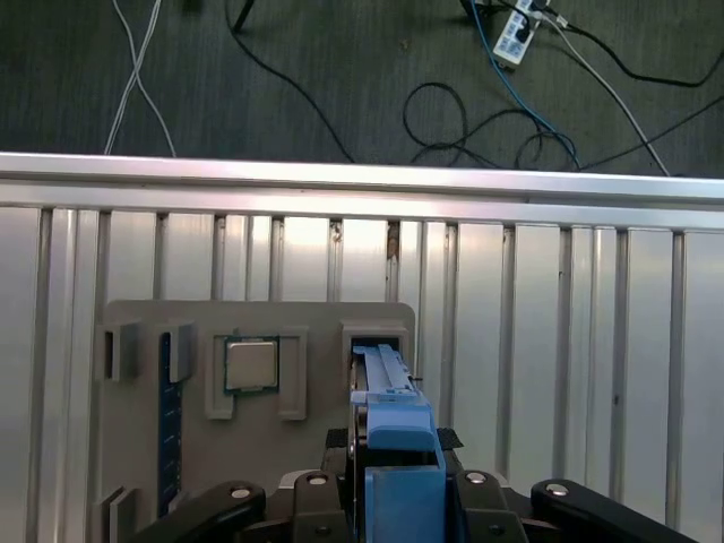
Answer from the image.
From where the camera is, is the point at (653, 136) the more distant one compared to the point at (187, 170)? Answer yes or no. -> Yes.
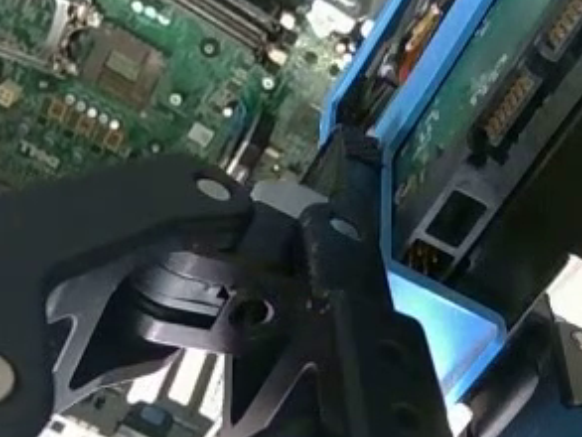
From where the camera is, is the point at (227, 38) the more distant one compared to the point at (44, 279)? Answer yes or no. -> Yes.
